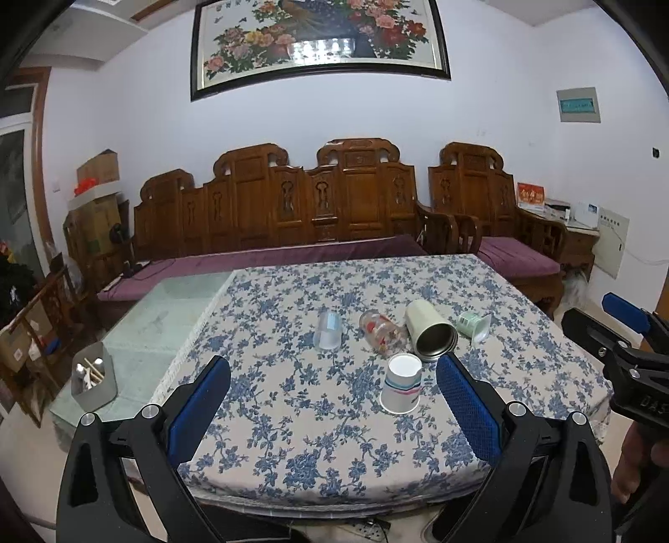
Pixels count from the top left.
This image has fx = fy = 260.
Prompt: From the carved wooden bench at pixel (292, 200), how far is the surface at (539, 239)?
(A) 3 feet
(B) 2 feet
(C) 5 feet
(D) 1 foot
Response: C

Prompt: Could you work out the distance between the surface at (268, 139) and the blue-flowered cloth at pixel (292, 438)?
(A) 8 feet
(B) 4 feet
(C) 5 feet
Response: C

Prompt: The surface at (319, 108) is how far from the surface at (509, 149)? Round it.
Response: 5 feet

